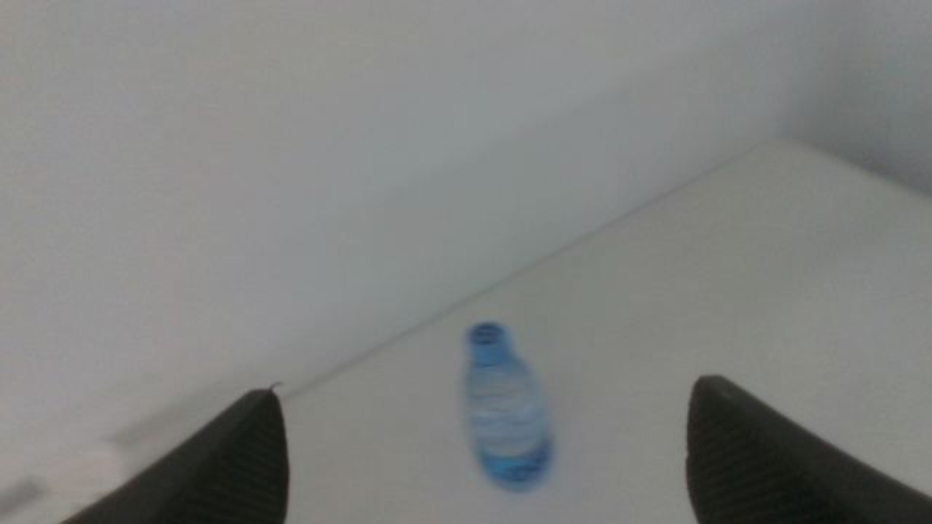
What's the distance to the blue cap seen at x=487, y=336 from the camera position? 46.6 centimeters
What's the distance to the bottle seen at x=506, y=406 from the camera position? 49.0 centimeters
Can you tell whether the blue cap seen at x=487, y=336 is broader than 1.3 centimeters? Yes
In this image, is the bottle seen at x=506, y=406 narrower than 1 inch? No
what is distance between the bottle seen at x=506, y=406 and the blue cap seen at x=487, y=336 6.1 centimeters
